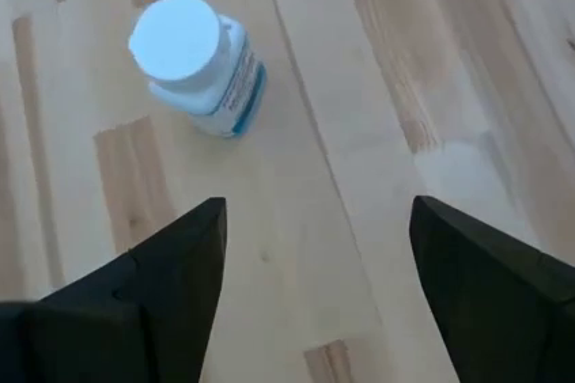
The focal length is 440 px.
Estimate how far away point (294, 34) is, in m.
0.265
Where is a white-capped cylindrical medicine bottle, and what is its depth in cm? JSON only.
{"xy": [203, 69], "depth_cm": 18.1}
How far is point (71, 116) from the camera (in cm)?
27.8
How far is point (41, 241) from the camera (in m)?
0.264
